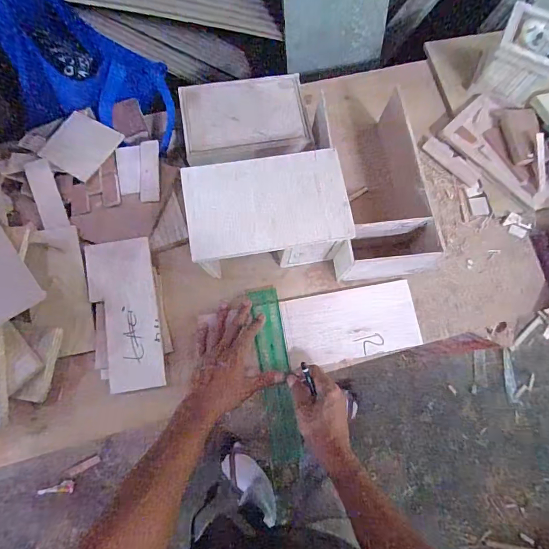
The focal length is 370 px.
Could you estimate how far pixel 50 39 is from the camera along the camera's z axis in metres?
0.559

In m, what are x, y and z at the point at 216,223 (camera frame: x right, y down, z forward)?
(-0.078, -0.068, 0.496)

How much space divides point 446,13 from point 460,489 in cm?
147.5

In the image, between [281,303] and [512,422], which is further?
[512,422]

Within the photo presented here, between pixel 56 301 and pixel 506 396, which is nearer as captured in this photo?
pixel 56 301

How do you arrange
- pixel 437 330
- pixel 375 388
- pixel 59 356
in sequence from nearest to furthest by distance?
pixel 59 356 → pixel 437 330 → pixel 375 388

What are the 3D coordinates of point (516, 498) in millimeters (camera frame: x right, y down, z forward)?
(855, 793, 1299)

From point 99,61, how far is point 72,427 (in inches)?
23.36

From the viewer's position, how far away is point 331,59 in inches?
33.53

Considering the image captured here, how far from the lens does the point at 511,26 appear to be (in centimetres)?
63.5

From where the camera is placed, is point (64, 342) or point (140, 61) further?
point (140, 61)

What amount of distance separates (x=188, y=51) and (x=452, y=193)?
2.204 ft

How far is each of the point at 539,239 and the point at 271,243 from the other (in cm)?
49.7

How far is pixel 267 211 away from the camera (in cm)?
50.6

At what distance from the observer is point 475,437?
1.350 metres

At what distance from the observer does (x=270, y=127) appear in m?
0.632

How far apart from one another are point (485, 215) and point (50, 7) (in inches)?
30.45

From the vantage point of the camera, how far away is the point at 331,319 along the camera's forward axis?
59.7 centimetres

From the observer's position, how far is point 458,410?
1371 millimetres

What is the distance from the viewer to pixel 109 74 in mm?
632

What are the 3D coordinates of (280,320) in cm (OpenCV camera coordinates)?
(0.9, 7.5, 59.1)

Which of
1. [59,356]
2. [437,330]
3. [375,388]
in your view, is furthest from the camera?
[375,388]

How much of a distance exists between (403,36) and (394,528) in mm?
1491
